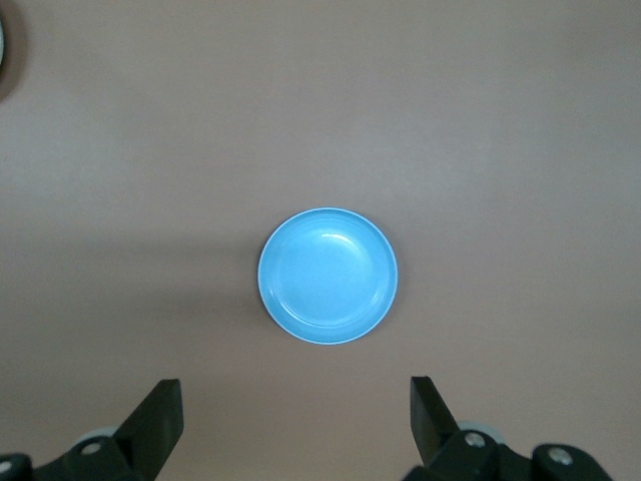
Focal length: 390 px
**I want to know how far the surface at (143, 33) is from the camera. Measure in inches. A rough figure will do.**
21 inches.

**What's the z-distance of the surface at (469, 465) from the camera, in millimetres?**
94 millimetres.

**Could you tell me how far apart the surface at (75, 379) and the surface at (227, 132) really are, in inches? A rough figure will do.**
18 inches.

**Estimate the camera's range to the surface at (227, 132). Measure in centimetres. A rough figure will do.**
56 centimetres.

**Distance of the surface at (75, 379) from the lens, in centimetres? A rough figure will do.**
59 centimetres.

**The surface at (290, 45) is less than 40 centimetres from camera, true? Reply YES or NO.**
NO.

